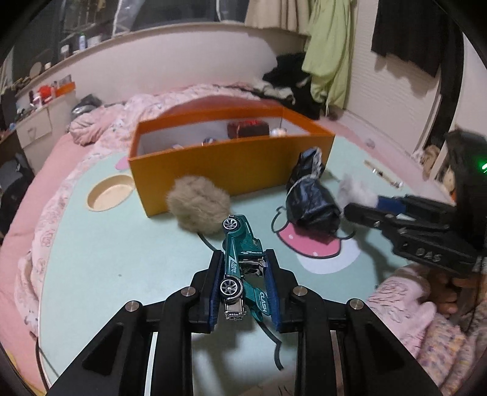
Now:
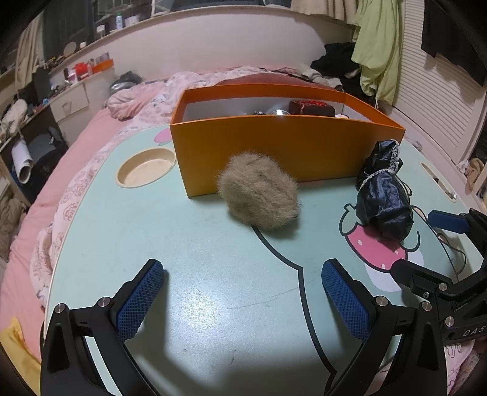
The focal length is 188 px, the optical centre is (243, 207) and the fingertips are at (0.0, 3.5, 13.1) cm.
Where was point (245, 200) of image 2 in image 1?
[187, 213]
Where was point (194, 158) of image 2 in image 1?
[148, 185]
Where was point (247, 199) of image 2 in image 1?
[188, 212]
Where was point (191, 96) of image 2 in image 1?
[144, 127]
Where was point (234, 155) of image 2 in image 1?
[177, 178]
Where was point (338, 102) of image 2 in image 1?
[277, 117]
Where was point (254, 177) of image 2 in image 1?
[192, 194]
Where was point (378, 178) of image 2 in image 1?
[301, 185]
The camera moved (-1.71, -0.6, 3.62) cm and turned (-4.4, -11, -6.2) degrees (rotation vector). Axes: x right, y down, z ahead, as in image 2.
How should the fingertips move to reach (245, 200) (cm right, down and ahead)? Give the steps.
In image 1: (187, 213)
Lens distortion: too large to triangulate
Estimated depth ≈ 11.7 cm
Right of the camera = (x − centre x) × depth / focal length = (245 − 243) × 11.7 / 188 = 0.1 cm
Down from the camera = (y − centre y) × depth / focal length = (200 − 207) × 11.7 / 188 = -0.4 cm
Offset = (right, down, depth) − fingertips = (0.1, -0.4, 11.7) − (0.0, 3.5, 13.1) = (0.1, -3.9, -1.4) cm
If I closed now, would that point be between the fingertips? no
